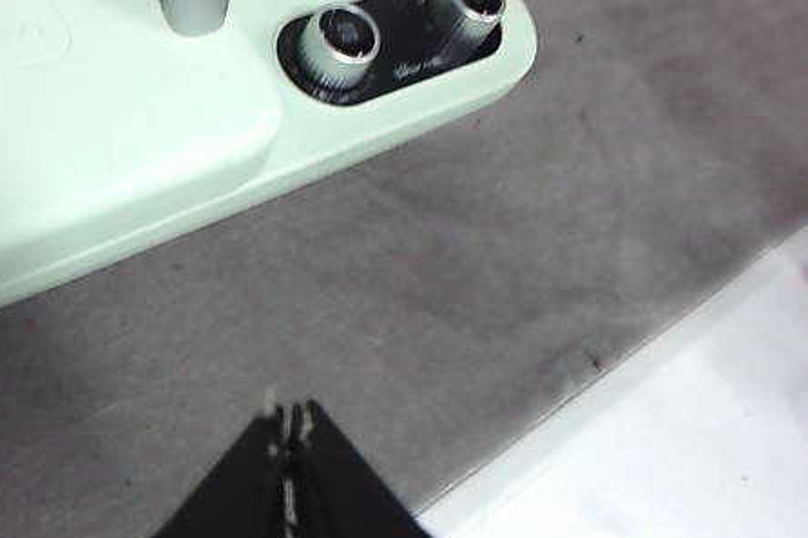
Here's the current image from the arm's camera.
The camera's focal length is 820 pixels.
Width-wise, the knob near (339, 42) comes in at 3.3 cm.
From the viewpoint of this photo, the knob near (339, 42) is 35.3 cm away.
